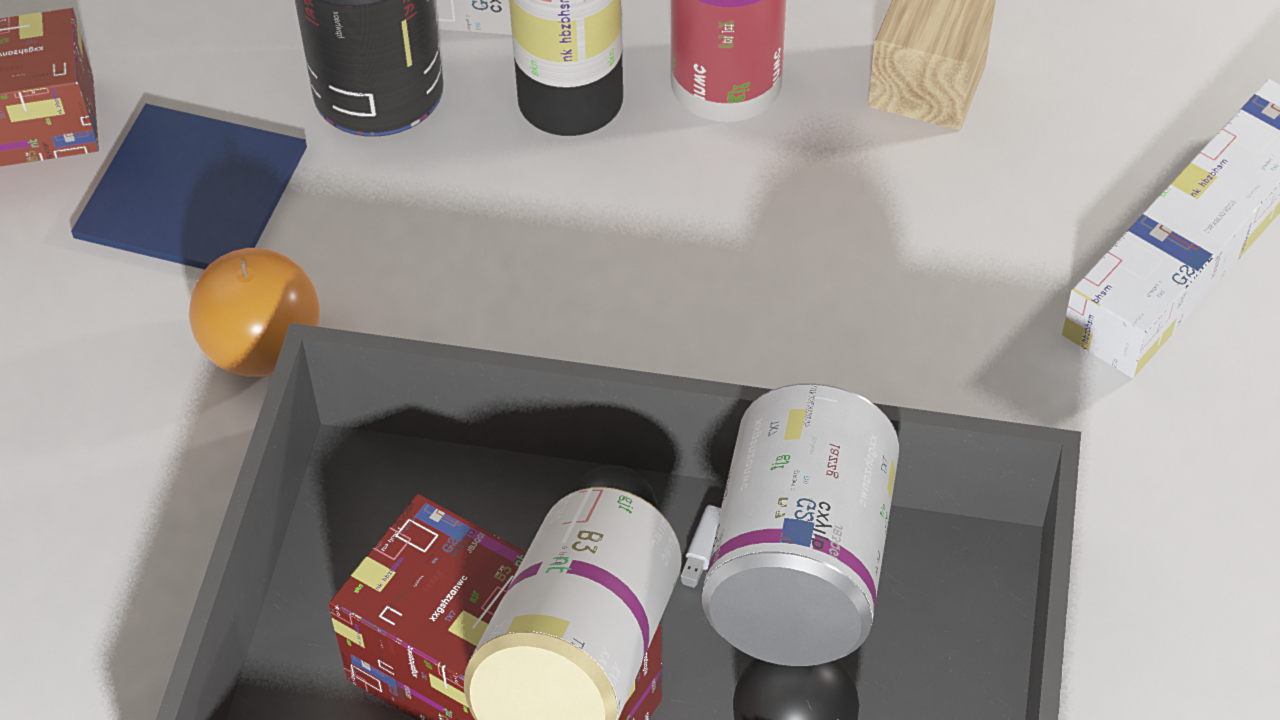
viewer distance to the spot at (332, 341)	110.3 centimeters
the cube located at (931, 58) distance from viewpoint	124.2 centimeters
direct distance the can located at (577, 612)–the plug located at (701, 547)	16.5 centimeters
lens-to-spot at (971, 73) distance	125.2 centimeters
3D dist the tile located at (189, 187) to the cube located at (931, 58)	40.9 centimeters
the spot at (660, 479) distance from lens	114.0 centimeters
